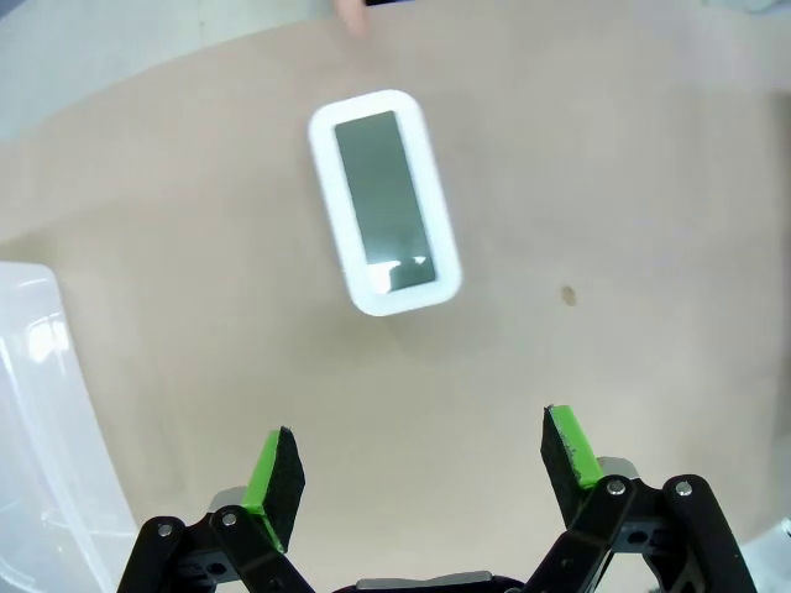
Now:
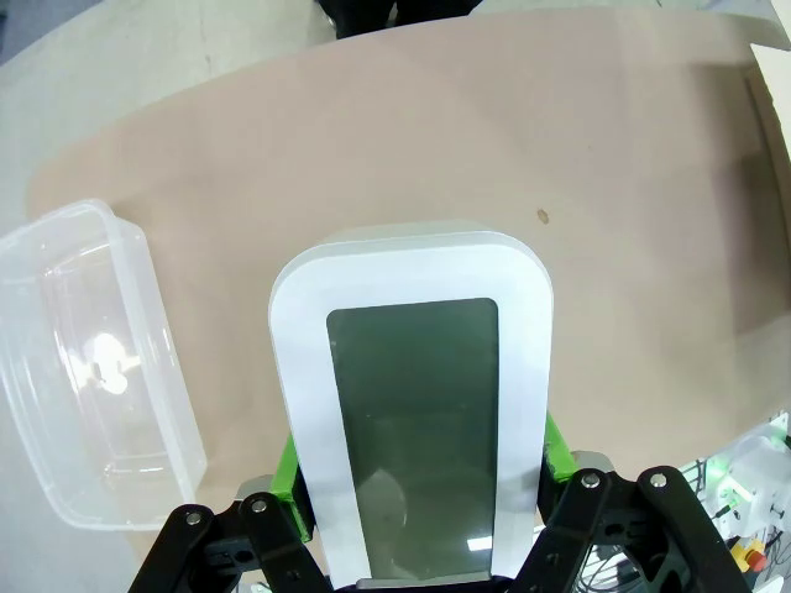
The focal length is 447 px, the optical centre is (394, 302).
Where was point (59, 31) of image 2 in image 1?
out of view
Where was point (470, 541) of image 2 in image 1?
out of view
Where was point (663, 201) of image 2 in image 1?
[724, 278]
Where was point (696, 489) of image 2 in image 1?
hidden
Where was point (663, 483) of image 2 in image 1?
on the gripper
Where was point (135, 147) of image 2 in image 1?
[46, 164]
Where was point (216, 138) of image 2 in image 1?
[133, 158]
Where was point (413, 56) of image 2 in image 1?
[404, 46]
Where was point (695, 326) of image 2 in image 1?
[730, 432]
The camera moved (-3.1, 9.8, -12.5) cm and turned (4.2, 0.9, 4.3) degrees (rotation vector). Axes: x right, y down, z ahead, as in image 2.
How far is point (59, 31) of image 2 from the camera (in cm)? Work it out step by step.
Match in image 1: out of view, so can't triangulate
Depth by eye ~ 119.6 cm
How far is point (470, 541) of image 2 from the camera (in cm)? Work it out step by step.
Match in image 1: out of view, so can't triangulate
Depth by eye ~ 12.7 cm
